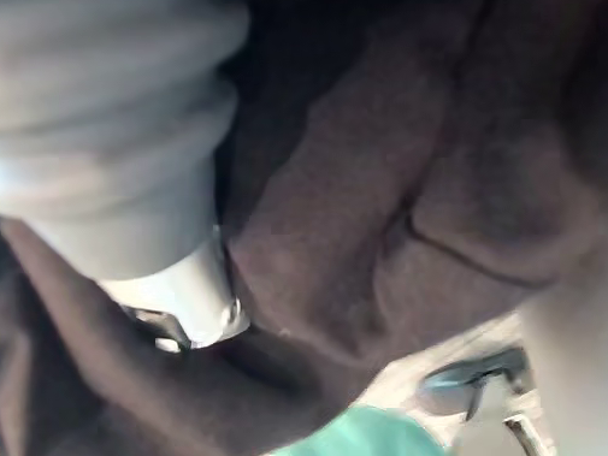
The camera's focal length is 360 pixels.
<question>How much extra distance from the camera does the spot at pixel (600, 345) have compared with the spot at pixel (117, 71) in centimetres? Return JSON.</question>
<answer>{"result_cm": 6.5}</answer>
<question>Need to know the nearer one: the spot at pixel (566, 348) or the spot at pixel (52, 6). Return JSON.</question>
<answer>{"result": "spot at pixel (52, 6)"}</answer>
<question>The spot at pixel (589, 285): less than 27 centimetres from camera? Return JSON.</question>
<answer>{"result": true}</answer>
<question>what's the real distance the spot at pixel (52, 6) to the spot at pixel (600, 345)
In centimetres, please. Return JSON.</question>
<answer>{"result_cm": 21.5}</answer>
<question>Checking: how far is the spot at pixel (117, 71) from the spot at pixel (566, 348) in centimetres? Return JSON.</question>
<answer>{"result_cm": 20.9}</answer>
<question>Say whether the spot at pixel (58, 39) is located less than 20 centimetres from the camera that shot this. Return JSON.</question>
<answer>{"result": true}</answer>
